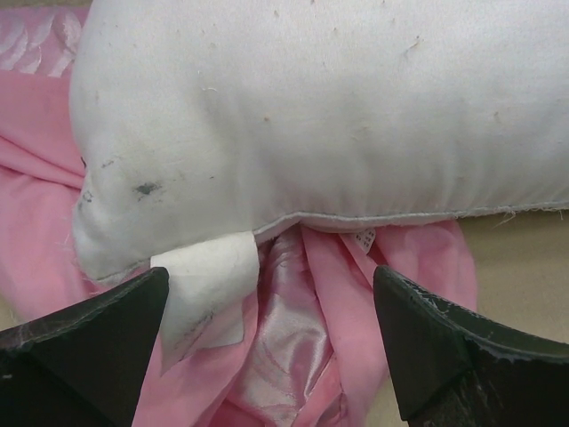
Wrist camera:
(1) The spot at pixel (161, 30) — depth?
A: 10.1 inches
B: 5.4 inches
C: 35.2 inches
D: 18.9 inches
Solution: B
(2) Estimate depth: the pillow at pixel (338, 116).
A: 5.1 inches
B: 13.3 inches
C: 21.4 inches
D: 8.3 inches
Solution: A
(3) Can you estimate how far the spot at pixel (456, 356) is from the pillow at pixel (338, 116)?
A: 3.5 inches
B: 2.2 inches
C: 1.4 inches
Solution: A
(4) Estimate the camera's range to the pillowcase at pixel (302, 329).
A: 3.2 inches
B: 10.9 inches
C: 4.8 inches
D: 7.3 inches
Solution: D
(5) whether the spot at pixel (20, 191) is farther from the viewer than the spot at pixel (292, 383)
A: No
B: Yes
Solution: B
